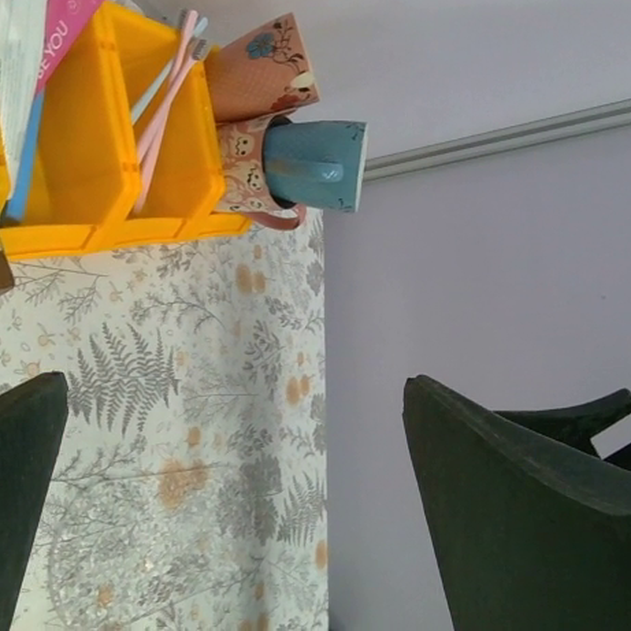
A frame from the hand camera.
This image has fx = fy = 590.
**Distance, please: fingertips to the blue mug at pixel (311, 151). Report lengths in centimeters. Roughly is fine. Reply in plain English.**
Straight-line range from the fingertips to the blue mug at pixel (311, 151): 40 cm.

